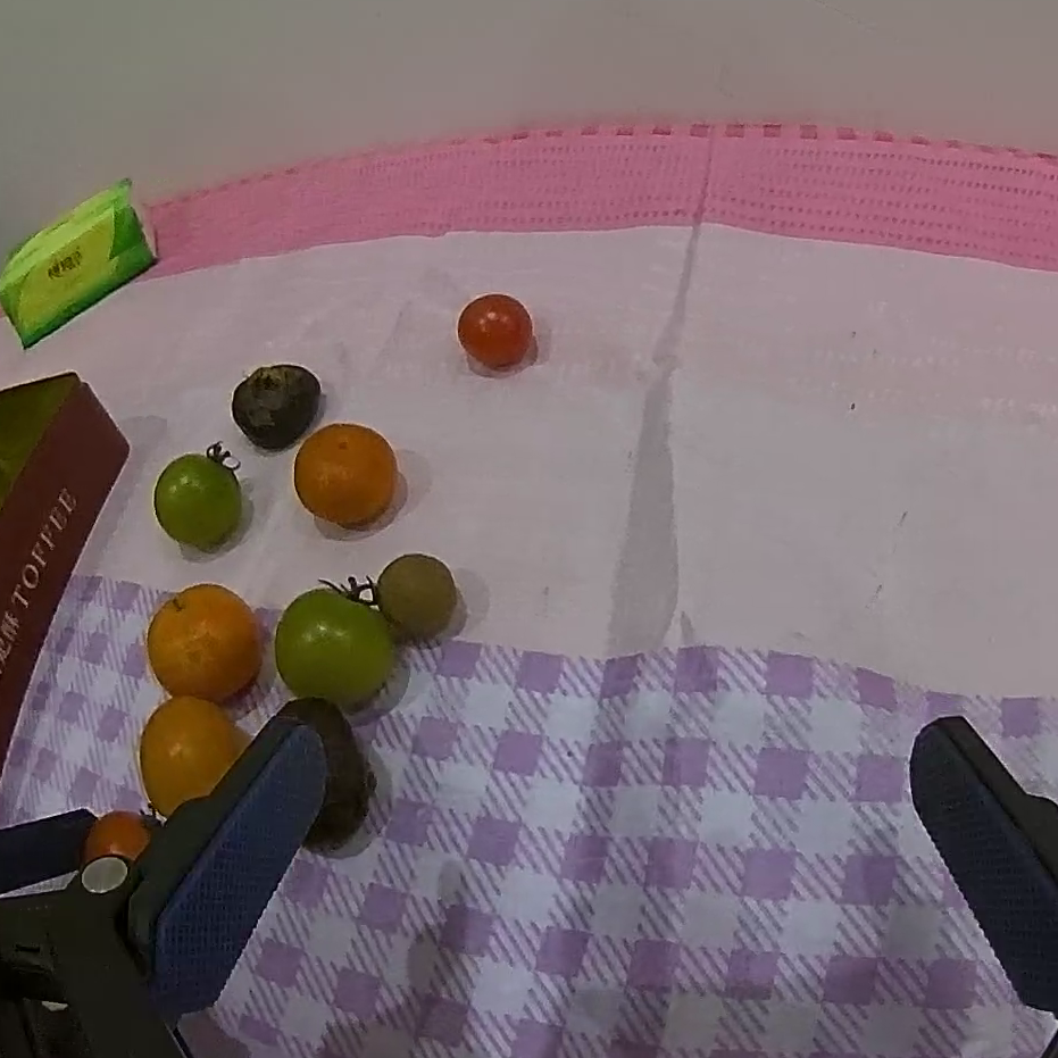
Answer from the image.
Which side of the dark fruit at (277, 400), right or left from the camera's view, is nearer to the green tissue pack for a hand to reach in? left
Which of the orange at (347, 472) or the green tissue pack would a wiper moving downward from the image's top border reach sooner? the green tissue pack
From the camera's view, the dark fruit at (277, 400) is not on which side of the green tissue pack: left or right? left
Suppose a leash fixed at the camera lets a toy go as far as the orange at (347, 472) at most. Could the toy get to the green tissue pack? no
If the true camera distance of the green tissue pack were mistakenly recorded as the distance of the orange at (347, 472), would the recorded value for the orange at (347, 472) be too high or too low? too high
